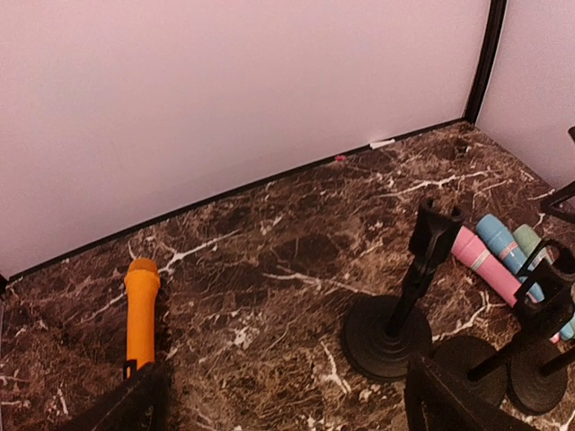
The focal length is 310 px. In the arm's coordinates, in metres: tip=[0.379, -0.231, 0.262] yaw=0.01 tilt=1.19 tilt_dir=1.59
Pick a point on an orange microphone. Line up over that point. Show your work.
Orange microphone: at (142, 278)
Spot straight below the gripper: below the picture
Offset right in the picture ≈ -0.185 m
Offset up in the picture ≈ 0.171 m
Picture right, in the arm's axes = (cos(yaw), sin(yaw)) = (cos(0.01), sin(0.01)) = (1.000, 0.010)
Picture up, in the arm's axes = (-sin(yaw), cos(yaw)) = (-0.010, 1.000)
Move = offset right × picture right + offset up × picture up = -0.185 × (1.000, 0.010) + 0.171 × (-0.010, 1.000) = (-0.187, 0.169) m
New position = tip + move = (0.379, -0.231) + (-0.187, 0.169) = (0.192, -0.062) m
Distance to move = √((-0.187)² + 0.169²) = 0.252 m
Lined up already (within 0.02 m)? 0.252 ≥ 0.02, so no
